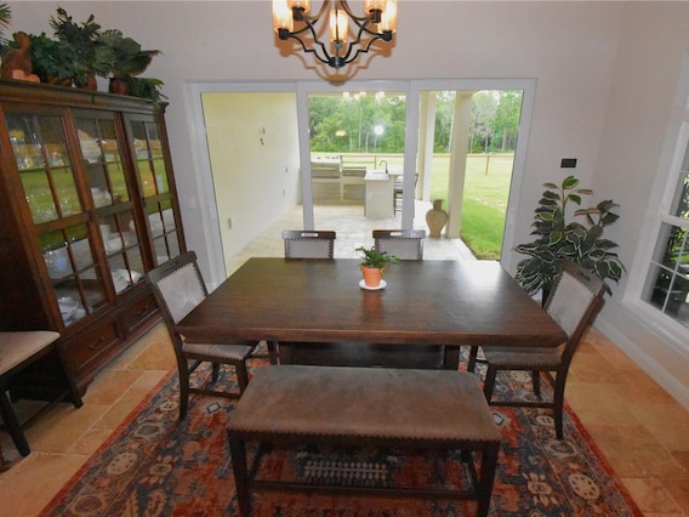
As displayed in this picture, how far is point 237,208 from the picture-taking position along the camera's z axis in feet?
15.7

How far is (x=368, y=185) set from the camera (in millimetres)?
4693

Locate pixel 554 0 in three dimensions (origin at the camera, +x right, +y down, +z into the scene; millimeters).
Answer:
(1704, -2083, 2706)

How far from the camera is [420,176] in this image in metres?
3.76

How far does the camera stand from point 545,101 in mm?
2976

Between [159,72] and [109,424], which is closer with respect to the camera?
[109,424]

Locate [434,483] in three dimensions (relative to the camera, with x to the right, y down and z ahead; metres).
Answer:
(0.44, 1.09, 1.65)

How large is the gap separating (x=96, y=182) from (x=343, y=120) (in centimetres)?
218

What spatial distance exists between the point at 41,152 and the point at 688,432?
162 inches

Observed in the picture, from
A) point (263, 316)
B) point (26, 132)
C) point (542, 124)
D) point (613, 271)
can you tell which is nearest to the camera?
point (263, 316)

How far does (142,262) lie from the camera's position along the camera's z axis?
9.98 feet

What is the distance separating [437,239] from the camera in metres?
4.21

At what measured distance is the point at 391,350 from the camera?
7.22ft

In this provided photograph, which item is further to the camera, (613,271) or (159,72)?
(159,72)

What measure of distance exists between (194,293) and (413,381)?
1.46 meters

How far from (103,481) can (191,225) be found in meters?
2.43

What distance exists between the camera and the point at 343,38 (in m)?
1.72

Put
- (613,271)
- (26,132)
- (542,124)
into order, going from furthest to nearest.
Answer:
(542,124), (613,271), (26,132)

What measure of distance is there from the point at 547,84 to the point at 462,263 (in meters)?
1.91

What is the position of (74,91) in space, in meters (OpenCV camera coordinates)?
(-1.71, -1.06, 2.26)

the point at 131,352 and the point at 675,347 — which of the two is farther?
the point at 131,352

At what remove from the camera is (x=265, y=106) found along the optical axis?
17.6 feet

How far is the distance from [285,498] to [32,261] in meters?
1.89
